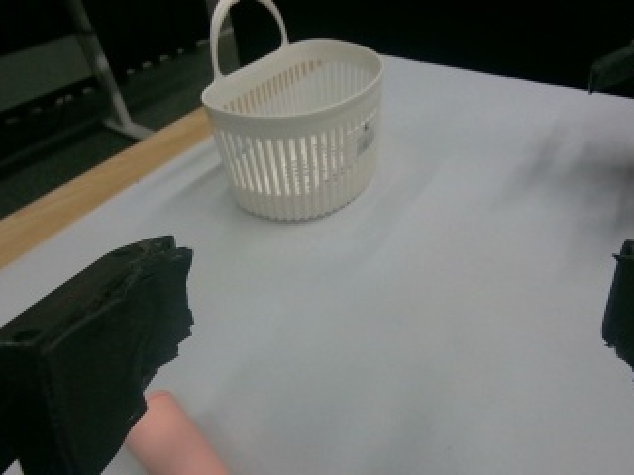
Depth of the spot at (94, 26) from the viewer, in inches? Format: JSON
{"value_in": 64.7}
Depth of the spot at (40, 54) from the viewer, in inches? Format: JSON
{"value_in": 62.1}
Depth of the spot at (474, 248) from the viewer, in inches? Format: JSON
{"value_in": 13.0}
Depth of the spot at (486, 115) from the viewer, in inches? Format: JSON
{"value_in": 19.1}
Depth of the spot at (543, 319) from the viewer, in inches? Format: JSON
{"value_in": 10.8}
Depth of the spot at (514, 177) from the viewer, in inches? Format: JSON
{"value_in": 15.5}
